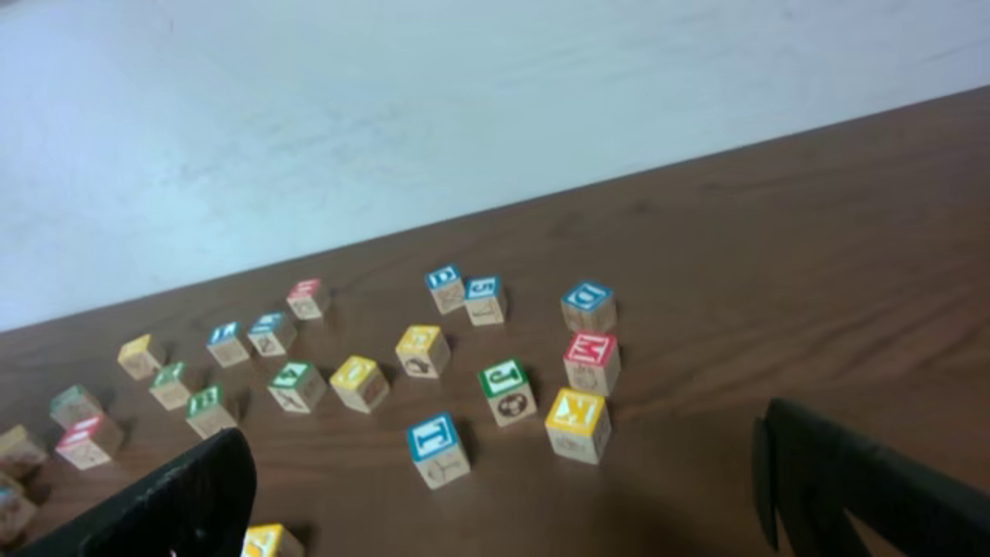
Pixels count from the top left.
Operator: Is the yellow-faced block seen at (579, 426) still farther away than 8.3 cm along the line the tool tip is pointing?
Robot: Yes.
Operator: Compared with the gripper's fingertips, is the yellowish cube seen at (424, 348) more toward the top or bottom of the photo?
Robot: Top.
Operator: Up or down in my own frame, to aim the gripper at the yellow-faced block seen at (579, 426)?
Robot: Down.
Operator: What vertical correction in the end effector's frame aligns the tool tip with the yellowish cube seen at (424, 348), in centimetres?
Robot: Down 14.6 cm.
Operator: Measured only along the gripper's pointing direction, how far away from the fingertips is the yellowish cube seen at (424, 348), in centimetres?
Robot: Roughly 26.6 cm.
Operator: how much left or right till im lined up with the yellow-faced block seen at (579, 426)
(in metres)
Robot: Right 0.053 m.
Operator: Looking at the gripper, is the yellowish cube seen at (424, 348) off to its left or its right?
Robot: Left.
